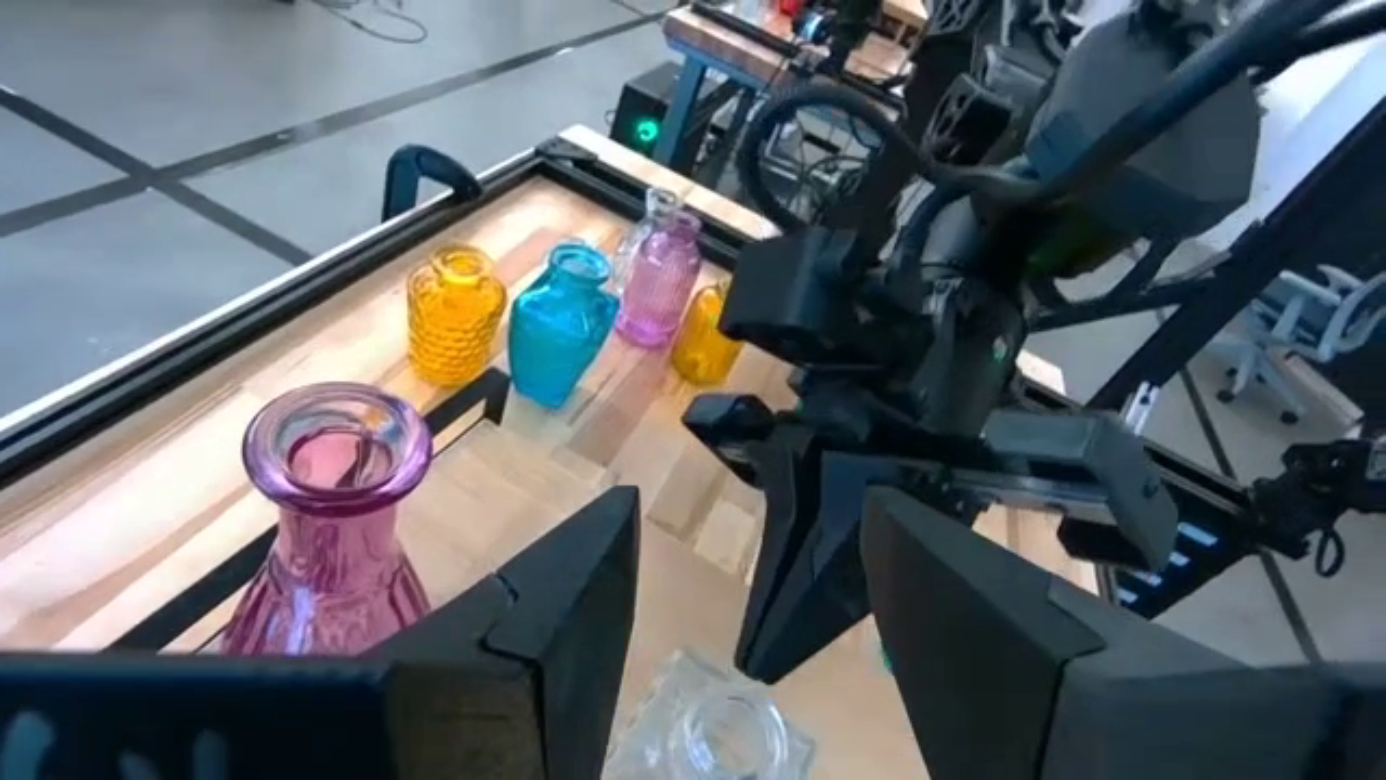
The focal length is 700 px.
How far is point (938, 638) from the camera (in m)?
0.08
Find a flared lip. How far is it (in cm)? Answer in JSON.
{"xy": [315, 499], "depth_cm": 12.8}
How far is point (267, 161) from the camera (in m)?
2.17
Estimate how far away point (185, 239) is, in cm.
179.9
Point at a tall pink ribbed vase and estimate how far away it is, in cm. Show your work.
Pixel: (665, 263)
Endpoints: (636, 344), (687, 212)
Apparent span = sqrt((687 - 636)**2 + (344 - 212)**2) = 142 px
Actual span ~ 13.4 cm
Depth = focal length * actual span / apparent span = 700 * 13.4 / 142 = 66.1 cm
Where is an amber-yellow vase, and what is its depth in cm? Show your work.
Pixel: (455, 284)
Endpoints: (410, 315), (501, 315)
Apparent span = 501 - 410 = 91 px
Actual span ~ 6.6 cm
Depth = focal length * actual span / apparent span = 700 * 6.6 / 91 = 50.8 cm
